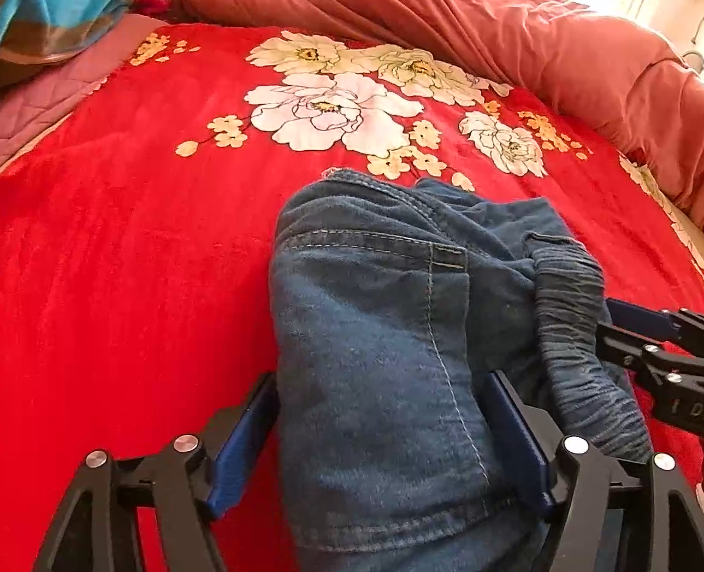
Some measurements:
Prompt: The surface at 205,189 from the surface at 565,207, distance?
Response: The distance is about 297 millimeters.

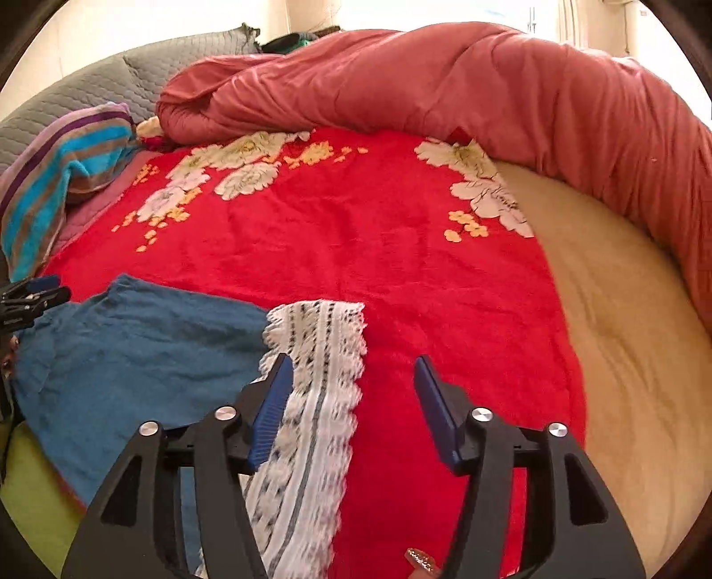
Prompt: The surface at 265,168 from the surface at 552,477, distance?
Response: The distance is about 473 millimeters.

